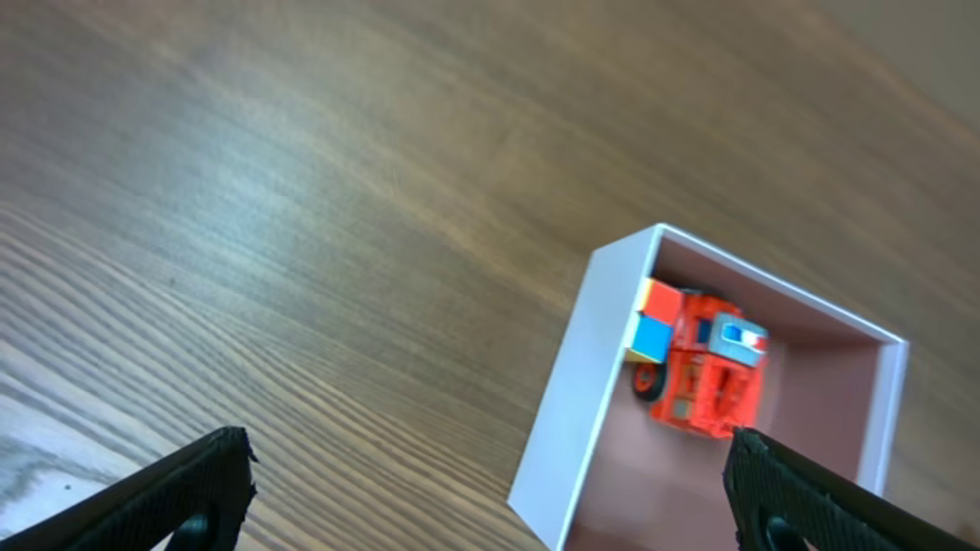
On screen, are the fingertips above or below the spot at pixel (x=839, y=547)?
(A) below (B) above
B
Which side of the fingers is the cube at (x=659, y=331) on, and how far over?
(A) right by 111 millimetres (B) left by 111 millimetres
A
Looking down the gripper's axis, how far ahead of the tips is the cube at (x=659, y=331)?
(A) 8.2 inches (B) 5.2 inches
A
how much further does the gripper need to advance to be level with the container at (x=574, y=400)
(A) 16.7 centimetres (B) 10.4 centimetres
A
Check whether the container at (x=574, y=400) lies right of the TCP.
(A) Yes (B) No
A
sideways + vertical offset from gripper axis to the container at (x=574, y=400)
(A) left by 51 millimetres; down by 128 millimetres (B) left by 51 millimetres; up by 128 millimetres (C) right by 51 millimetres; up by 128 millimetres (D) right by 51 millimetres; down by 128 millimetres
D
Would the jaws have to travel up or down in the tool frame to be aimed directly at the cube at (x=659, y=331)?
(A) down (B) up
A
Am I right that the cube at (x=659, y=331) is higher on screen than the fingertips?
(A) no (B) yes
B
